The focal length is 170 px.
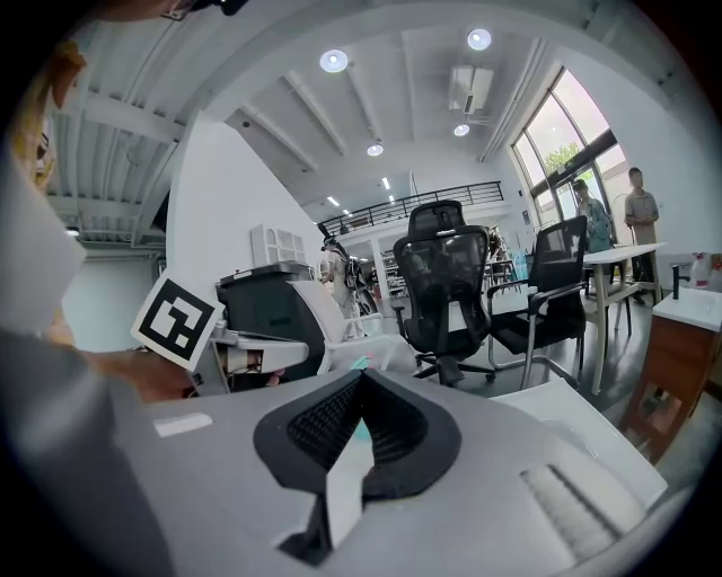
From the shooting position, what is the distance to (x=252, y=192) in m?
2.27

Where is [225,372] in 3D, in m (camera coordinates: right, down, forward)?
(-0.132, 0.083, 0.126)

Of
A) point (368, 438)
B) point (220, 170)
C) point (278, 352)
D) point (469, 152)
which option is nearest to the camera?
point (278, 352)

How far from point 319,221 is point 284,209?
3.41 m

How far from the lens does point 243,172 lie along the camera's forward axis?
6.941 ft

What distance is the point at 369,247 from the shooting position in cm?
615.2

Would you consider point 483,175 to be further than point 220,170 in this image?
Yes

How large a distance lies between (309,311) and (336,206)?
5963 mm

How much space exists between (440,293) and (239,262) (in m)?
2.30

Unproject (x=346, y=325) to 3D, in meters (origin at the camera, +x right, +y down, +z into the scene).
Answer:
(-0.110, 0.273, 1.161)

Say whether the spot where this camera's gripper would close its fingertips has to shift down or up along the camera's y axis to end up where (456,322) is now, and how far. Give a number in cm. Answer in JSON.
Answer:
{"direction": "down", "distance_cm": 13.6}

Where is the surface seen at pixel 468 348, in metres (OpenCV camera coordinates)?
(0.573, 0.339, 0.800)

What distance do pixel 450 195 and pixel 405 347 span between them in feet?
18.95

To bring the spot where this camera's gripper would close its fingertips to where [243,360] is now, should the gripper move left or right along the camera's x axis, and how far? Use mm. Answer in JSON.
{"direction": "left", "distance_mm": 114}

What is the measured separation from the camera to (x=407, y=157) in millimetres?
4767

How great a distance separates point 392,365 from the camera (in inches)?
28.67

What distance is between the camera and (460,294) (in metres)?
0.81

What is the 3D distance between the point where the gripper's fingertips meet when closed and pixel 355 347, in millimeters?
675

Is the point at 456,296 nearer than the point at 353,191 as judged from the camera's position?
Yes

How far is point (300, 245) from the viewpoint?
3.07m

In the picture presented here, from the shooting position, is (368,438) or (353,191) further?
(353,191)

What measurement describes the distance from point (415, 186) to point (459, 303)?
5.57 meters

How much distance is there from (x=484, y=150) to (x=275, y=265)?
6556mm

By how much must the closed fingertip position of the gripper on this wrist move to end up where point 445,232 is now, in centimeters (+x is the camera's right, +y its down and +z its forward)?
(39.3, -30.4, 62.4)

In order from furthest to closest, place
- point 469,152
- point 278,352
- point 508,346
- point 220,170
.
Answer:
point 469,152, point 220,170, point 508,346, point 278,352

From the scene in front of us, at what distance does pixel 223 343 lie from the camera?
0.428ft

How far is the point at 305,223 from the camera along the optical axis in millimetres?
3780
